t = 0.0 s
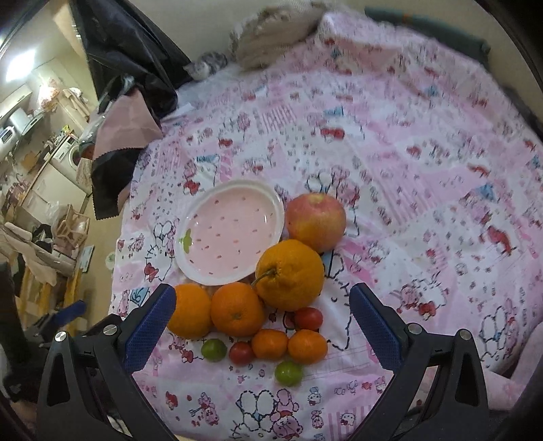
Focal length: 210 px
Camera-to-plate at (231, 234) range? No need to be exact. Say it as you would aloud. three hundred fifty-four millimetres
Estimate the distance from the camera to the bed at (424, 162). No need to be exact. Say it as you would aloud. two hundred sixty-seven millimetres
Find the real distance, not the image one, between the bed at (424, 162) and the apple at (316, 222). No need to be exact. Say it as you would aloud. two hundred thirty-eight millimetres
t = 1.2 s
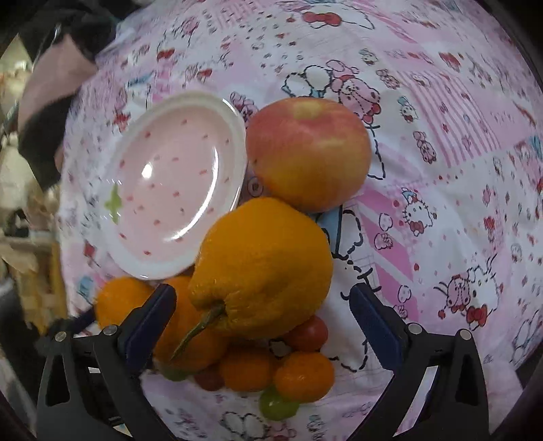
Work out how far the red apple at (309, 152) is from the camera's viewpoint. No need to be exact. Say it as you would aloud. one hundred one millimetres
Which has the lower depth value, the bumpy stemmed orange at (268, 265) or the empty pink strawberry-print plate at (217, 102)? the bumpy stemmed orange
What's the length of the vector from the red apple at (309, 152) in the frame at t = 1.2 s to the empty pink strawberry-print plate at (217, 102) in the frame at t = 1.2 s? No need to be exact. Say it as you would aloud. one hundred twenty-eight millimetres
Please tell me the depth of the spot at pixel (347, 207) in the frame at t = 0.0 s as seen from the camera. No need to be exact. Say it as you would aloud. three hundred three millimetres
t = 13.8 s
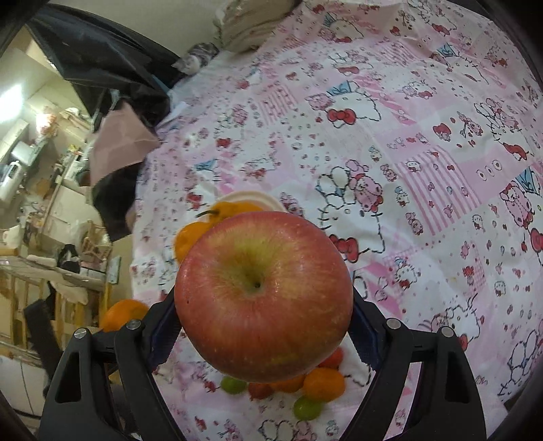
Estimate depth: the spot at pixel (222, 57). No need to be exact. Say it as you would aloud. eight hundred fifty-eight millimetres
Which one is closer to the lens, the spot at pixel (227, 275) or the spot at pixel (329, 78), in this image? the spot at pixel (227, 275)
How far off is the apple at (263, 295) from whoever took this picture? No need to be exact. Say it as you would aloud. seventy-four millimetres
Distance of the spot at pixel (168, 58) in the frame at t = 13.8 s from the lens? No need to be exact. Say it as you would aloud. eight hundred ninety-five millimetres
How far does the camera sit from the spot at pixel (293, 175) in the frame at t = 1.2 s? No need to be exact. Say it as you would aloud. one hundred six millimetres
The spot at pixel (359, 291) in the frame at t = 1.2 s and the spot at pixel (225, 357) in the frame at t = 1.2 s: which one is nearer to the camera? the spot at pixel (359, 291) in the frame at t = 1.2 s
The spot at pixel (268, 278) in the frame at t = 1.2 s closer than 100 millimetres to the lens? yes
